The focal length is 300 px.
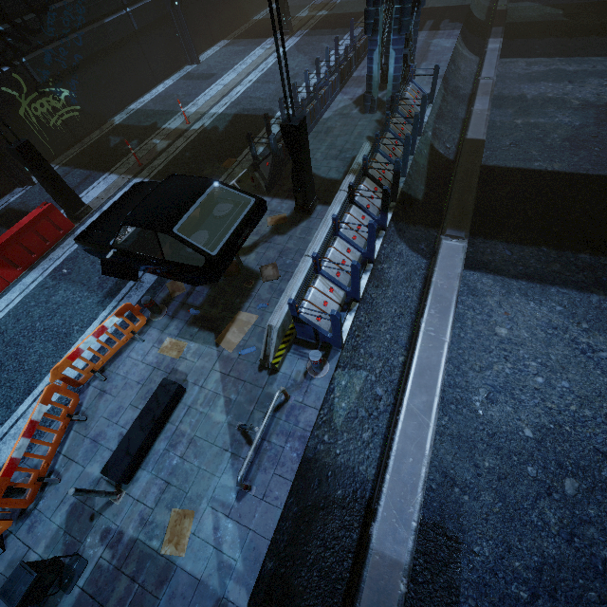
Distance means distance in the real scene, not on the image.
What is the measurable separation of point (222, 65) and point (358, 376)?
63.6ft

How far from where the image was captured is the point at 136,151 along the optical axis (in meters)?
12.7

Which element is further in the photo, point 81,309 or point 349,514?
point 81,309

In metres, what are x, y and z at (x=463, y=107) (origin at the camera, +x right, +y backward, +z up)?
(6.85, -13.02, 8.40)

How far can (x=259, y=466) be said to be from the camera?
5.23 metres

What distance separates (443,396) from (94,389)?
7.50 metres

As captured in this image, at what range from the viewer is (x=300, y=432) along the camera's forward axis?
17.9 feet

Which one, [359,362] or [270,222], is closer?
[359,362]

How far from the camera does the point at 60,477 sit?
220 inches

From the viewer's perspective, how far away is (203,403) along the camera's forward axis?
601 cm

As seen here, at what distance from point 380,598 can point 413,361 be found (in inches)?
149

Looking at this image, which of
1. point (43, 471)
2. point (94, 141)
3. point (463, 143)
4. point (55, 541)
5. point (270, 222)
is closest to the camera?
point (55, 541)

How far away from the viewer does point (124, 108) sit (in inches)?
613

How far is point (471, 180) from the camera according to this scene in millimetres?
9273

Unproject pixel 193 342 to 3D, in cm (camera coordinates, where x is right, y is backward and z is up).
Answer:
(-250, -686, -89)

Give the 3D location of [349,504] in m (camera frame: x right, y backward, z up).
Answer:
(0.84, -5.53, -3.66)

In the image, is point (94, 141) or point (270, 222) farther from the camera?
point (94, 141)

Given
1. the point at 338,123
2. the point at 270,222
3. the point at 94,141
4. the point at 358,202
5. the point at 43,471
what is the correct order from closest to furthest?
the point at 43,471 < the point at 358,202 < the point at 270,222 < the point at 338,123 < the point at 94,141

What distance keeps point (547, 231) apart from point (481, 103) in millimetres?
6472

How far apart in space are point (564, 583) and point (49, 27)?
865 inches

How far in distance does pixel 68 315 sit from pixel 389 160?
9.78m

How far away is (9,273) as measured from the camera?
877 cm

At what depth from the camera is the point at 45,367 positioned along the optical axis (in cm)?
703
